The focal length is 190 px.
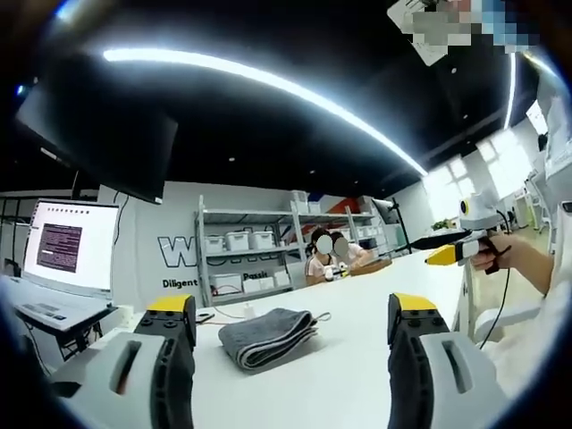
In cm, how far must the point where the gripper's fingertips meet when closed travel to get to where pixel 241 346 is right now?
22.5

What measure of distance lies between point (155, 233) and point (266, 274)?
75.73 inches

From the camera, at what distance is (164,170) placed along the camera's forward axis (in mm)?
528

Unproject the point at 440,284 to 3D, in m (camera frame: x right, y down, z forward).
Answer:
(0.466, 0.218, 0.416)

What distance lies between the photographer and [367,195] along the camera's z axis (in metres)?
5.340

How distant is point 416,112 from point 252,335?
384.8 centimetres

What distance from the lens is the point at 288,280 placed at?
2.853m

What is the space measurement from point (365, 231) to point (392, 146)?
2.030 m

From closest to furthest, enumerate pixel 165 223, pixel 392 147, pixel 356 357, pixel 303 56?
pixel 356 357 → pixel 303 56 → pixel 165 223 → pixel 392 147

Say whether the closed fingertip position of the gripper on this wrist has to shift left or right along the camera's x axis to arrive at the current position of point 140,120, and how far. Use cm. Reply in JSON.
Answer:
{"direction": "left", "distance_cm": 46.5}

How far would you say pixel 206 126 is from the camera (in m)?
2.127

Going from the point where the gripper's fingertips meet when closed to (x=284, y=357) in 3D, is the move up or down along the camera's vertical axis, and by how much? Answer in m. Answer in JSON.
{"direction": "down", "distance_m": 0.215}

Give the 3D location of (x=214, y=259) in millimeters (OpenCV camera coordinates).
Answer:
(-1144, 687, 2648)

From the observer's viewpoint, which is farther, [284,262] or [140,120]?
[284,262]

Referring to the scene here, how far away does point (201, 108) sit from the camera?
6.075ft

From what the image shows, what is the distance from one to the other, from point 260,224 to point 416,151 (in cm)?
396.6

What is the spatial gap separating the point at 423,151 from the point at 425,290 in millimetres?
4707

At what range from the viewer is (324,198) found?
469.3 cm

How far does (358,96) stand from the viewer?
85.87 inches

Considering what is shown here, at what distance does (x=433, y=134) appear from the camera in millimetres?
3093

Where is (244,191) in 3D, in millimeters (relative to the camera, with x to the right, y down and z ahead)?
(-847, -421, 3465)

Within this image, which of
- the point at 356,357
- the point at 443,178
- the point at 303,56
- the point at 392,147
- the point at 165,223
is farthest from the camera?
the point at 443,178

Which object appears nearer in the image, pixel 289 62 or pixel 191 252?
pixel 289 62

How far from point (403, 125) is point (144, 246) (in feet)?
15.722

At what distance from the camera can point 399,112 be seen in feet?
8.222

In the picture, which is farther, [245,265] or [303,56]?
[245,265]

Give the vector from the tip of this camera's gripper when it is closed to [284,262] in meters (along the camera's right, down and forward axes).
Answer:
(-0.088, 0.814, 3.207)
